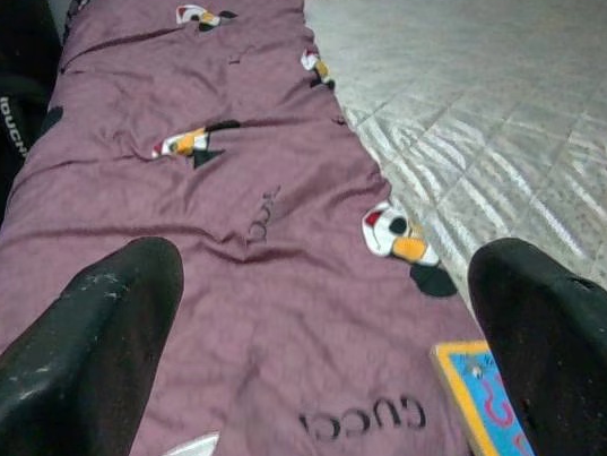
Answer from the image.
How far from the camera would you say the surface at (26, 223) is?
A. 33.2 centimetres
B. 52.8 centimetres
B
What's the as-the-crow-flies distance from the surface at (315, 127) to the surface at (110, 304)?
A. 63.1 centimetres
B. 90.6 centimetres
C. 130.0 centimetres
A
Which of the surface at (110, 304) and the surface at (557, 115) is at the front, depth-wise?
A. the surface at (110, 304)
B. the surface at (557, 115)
A
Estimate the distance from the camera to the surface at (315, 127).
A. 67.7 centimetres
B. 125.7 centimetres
A
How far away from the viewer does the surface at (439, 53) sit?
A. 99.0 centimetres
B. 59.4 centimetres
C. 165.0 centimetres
A
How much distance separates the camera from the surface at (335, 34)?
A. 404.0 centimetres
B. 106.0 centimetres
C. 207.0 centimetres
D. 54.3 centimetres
B
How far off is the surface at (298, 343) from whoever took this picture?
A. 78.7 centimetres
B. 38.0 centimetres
B
